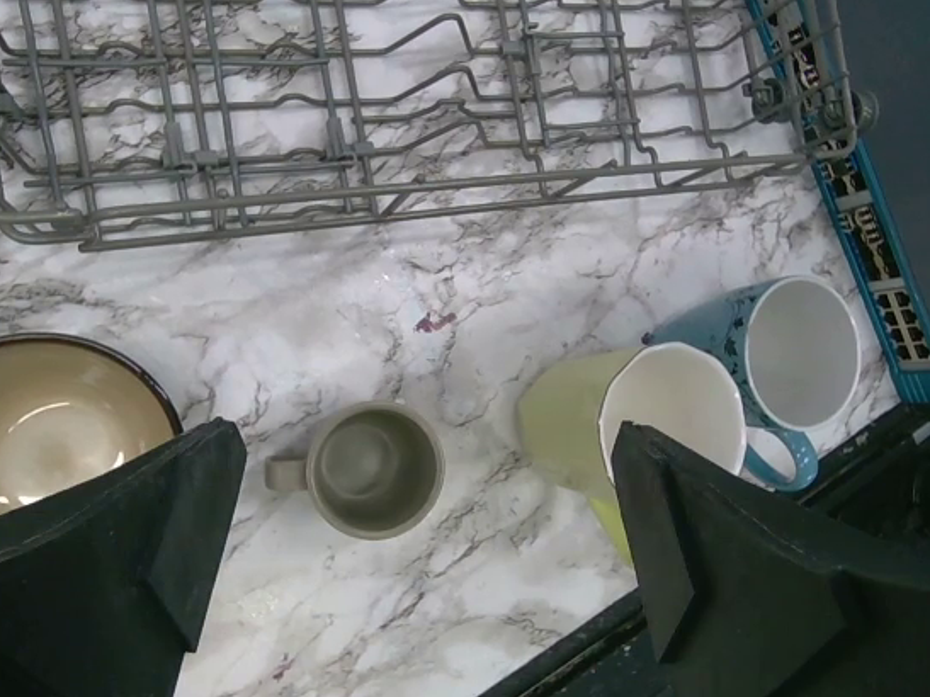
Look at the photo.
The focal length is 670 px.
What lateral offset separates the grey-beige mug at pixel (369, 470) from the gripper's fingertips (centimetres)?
About 4.0 cm to the left, I think.

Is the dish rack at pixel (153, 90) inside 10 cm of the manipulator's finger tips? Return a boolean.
false

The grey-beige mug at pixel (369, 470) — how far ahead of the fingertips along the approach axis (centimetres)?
10.5 cm or so.

